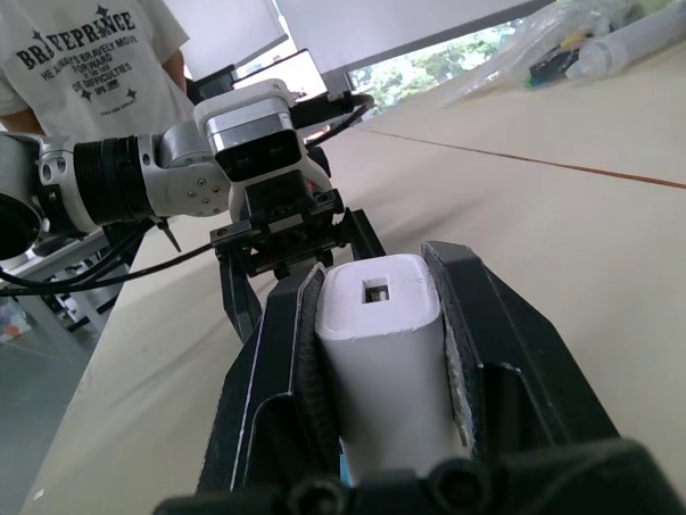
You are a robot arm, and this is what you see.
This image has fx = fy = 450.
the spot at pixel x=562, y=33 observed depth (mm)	555
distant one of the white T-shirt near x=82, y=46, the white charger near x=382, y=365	white T-shirt
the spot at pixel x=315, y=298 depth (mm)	84
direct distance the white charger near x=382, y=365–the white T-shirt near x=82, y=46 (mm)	1250
